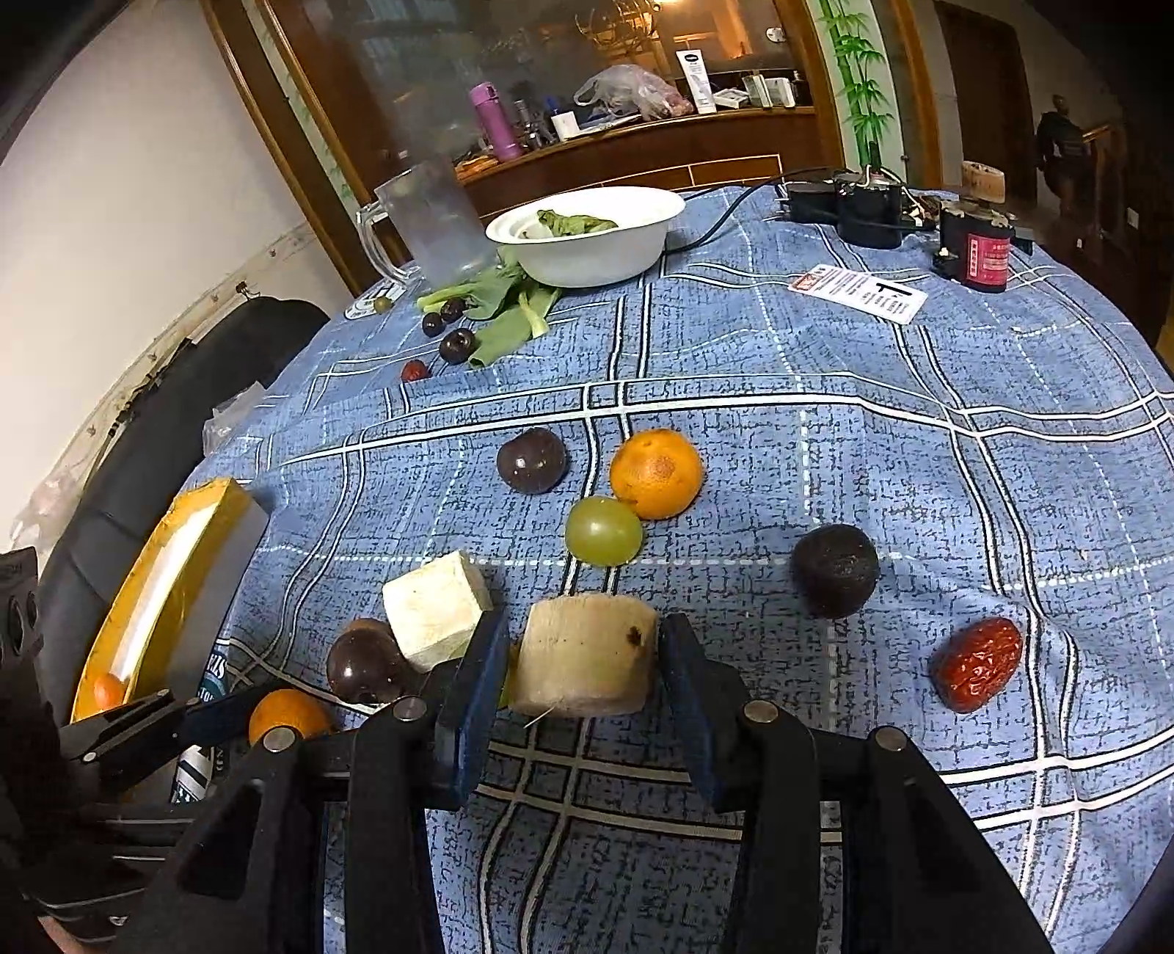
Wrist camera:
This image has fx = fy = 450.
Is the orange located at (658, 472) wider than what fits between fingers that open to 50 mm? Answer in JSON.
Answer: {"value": false}
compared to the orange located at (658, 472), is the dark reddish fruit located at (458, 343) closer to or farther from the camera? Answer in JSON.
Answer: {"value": "farther"}
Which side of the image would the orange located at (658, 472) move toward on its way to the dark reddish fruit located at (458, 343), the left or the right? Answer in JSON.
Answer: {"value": "left"}
